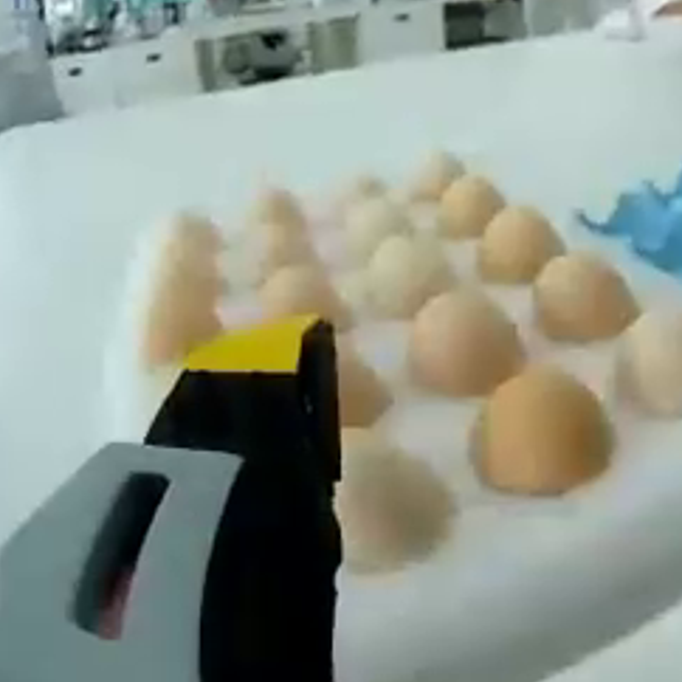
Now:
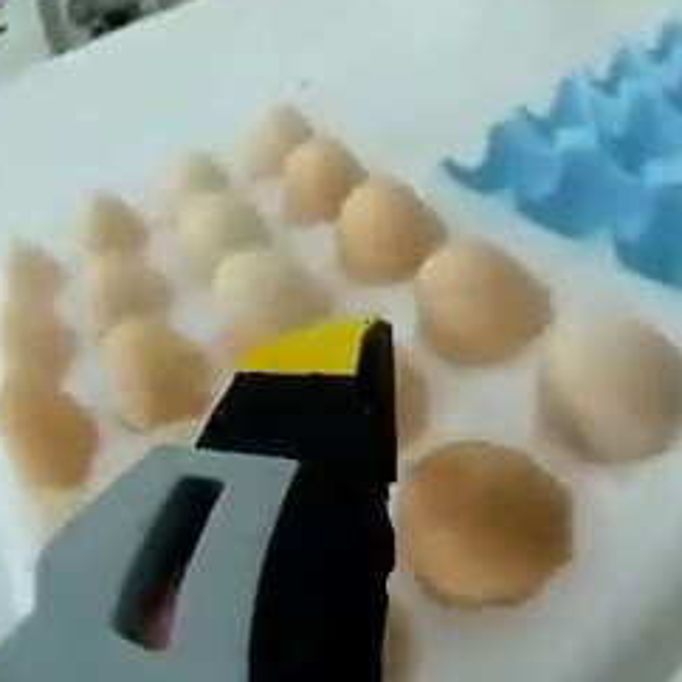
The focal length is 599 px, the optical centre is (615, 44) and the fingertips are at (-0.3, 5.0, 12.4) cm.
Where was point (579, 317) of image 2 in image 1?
[660, 322]
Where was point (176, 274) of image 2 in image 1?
[334, 258]
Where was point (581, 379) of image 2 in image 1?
[651, 353]
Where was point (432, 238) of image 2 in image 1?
[554, 253]
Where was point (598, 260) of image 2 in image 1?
out of view
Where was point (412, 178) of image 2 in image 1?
[547, 213]
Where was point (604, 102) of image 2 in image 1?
out of view
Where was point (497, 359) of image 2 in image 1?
[591, 340]
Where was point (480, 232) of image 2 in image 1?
[596, 259]
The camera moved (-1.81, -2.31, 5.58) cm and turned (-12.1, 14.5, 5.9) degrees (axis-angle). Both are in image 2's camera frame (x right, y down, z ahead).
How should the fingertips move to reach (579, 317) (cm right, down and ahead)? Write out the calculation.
In image 1: (660, 322)
Lens distortion: significant, but it mostly cancels in the depth
Without the rotation = (660, 322) rotated by (12.1, -14.5, -5.9) degrees = (530, 183)
Disparity in y = 183 - 317 = -134 px
Pixels from centre = 183 - 44 = 139 px
Depth = (focal length * move down - pixels from centre * move ahead) / disparity = (599 * (-2.31) - 139 * 5.58) / (-134) = (-1383.69 - 775.62) / (-134) = -2159.31 / (-134) = 16.1 cm
Right of the camera ≈ -1.0 cm
Down from the camera ≈ 7.9 cm
Offset = (right, down, depth) - fingertips = (-1.0, 7.9, 16.1) - (-0.3, 5.0, 12.4) = (-0.7, 2.9, 3.7) cm
Between the fingers? no
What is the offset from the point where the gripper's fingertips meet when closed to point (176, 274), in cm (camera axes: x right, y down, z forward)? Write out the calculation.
In image 1: (334, 258)
Lens distortion: too large to triangulate
Depth ≈ 17.3 cm
Right of the camera ≈ -17.0 cm
Down from the camera ≈ 8.9 cm
Offset = (right, down, depth) - fingertips = (-17.0, 8.9, 17.3) - (-0.3, 5.0, 12.4) = (-16.7, 3.9, 4.9) cm
Between the fingers? no
